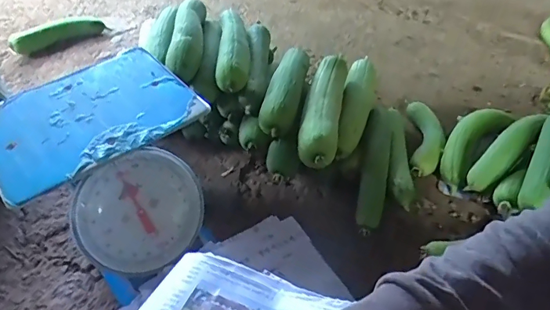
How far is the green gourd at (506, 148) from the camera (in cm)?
82.7
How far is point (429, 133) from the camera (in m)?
0.943
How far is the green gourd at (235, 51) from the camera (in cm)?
93.7
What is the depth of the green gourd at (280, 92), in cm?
88.7
